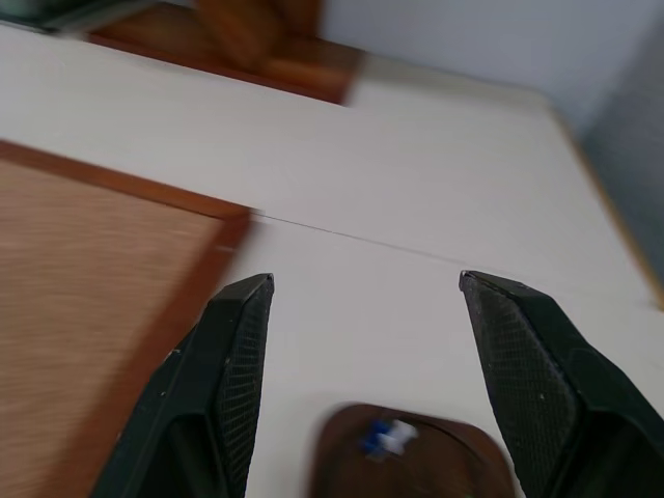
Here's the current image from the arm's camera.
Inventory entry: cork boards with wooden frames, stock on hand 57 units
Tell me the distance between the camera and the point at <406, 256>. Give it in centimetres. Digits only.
28.7

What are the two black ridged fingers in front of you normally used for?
They are used for gripping and picking up objects.

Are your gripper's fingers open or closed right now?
Open

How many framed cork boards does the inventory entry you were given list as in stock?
57 units

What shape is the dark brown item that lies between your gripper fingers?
Square-like with rounded corners

